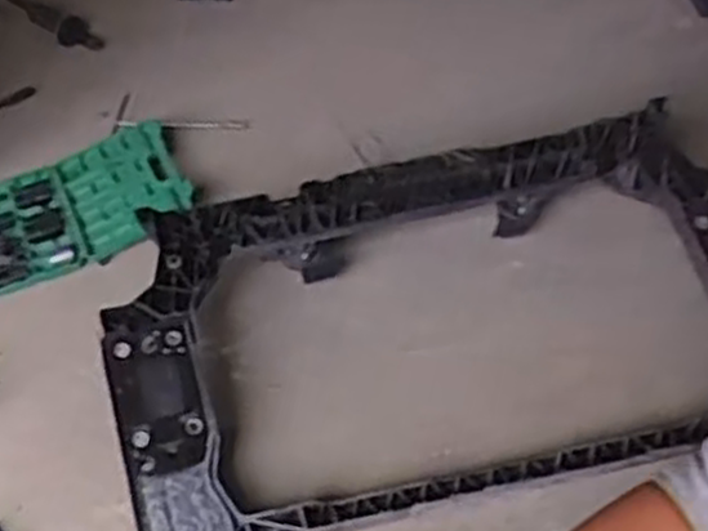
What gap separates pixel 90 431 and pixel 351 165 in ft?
2.793

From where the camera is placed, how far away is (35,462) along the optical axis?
62.53 inches

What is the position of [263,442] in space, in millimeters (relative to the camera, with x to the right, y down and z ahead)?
(-150, 295, 1661)

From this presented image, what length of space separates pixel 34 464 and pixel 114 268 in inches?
16.91

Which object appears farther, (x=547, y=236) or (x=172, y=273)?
(x=547, y=236)

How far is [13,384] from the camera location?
175.3 cm

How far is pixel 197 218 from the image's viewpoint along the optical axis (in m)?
1.688

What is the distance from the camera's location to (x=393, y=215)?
1.774 m

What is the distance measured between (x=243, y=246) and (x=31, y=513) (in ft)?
1.860

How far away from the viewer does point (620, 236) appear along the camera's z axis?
6.233 ft

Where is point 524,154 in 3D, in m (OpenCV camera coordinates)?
(0.282, -0.187, 1.738)

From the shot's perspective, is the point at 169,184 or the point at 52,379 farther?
the point at 169,184

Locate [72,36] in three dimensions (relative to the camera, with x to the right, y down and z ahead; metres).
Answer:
(-0.661, -0.540, 2.324)

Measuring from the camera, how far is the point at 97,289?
6.069ft

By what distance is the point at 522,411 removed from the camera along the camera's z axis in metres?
1.649

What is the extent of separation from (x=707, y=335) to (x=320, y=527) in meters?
0.672

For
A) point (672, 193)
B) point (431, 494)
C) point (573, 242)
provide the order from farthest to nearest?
point (573, 242), point (672, 193), point (431, 494)

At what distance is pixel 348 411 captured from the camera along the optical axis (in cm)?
167.0

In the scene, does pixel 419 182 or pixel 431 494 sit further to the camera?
pixel 419 182

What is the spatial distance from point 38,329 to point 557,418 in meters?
0.933

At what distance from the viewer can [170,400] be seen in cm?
155.4

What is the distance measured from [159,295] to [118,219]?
0.363 meters

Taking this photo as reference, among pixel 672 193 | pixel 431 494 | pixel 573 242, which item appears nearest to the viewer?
pixel 431 494
